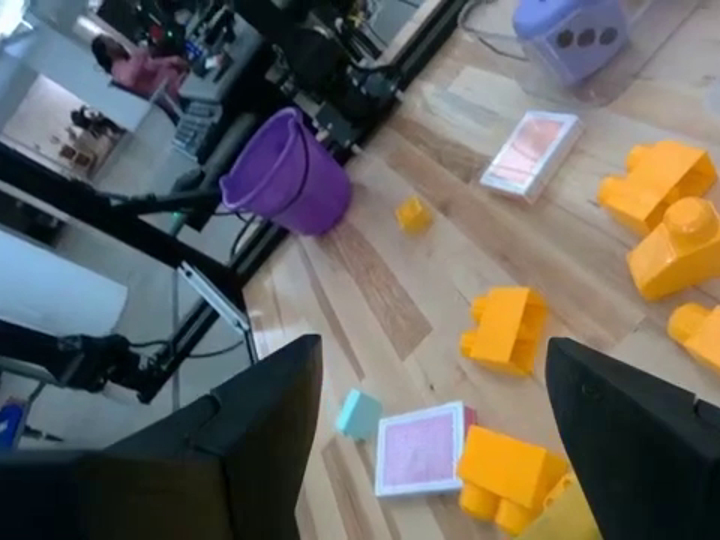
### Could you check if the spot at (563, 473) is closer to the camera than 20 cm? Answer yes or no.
no

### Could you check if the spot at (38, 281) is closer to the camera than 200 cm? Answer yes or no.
no

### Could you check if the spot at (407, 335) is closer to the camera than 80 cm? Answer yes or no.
yes

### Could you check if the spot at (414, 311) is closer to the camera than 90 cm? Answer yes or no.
yes

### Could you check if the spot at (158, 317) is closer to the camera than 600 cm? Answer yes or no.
yes

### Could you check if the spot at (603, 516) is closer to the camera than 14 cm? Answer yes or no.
yes

